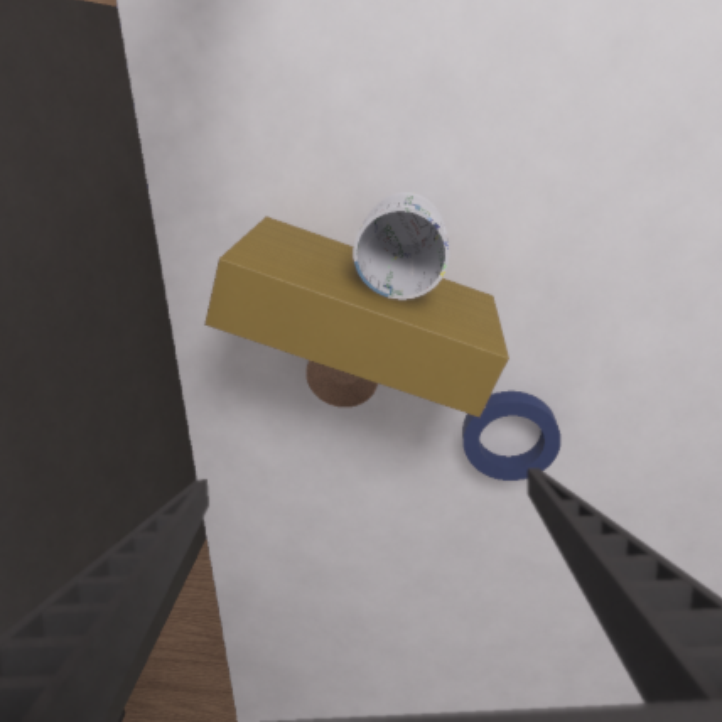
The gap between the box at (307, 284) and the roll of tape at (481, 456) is 3 inches.
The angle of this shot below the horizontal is 60°.
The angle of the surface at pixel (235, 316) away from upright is 90°.
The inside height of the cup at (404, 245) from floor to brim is 4 inches.
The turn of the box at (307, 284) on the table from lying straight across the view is 18°.
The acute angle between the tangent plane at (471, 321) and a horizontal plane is 90°.
